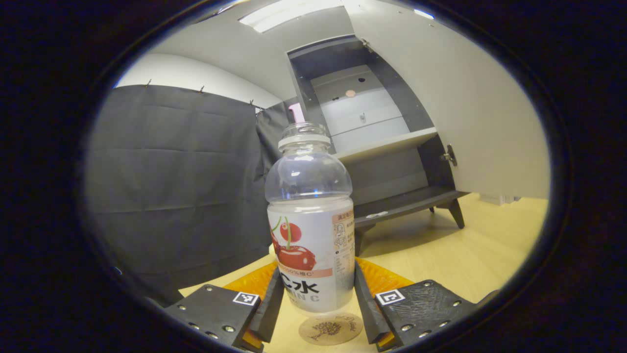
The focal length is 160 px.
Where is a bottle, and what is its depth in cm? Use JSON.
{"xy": [307, 179], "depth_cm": 9.3}
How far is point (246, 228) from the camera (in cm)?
88.9
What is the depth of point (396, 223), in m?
0.574
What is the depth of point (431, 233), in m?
0.352
